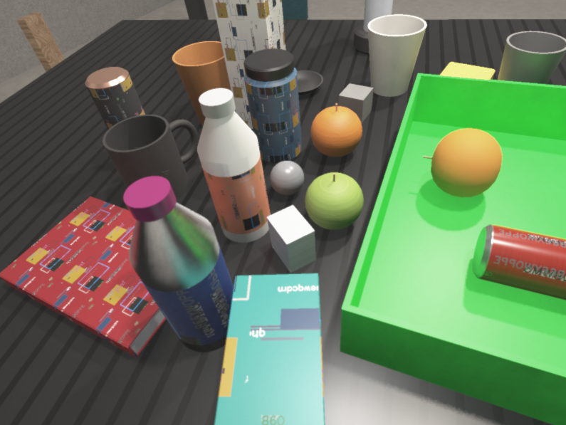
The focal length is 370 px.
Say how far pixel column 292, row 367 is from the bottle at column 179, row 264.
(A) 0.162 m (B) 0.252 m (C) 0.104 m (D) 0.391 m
C
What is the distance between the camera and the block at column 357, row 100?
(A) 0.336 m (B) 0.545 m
B
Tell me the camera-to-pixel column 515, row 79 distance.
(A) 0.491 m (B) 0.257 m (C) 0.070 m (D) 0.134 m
A
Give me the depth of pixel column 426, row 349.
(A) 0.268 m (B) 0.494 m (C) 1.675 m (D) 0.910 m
A
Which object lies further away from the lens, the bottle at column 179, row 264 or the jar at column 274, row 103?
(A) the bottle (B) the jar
B
